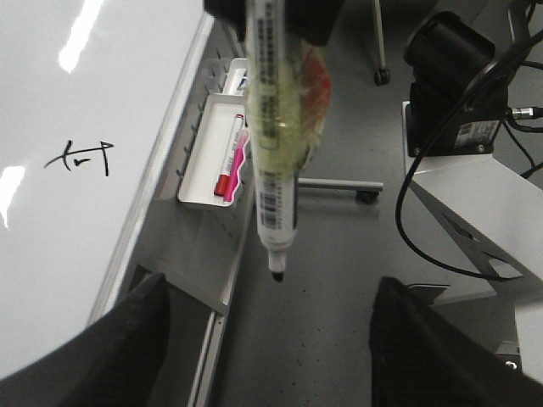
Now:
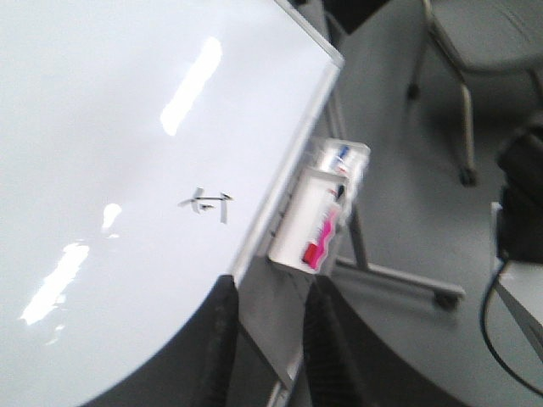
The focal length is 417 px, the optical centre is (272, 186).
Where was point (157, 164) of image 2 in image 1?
[0, 119]
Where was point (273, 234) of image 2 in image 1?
[181, 174]
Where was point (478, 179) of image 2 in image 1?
[390, 77]
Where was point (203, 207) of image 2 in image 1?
[78, 162]
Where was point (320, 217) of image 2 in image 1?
[230, 146]
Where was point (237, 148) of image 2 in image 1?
[109, 82]
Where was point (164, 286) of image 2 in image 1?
[44, 264]
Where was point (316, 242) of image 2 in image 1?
[229, 173]
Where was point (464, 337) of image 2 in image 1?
[386, 229]
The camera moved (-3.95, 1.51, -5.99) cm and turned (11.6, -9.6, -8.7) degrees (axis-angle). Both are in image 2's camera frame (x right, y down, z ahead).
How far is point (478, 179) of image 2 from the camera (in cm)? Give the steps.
Same point in image 1: (390, 77)
Lens distortion: small
With the camera's turn undone = (390, 77) rotated by (-11.6, 9.6, 8.7) degrees = (475, 184)
Parallax in y = 184 - 179 = 5 px, too small to triangulate
Depth: about 160.7 cm
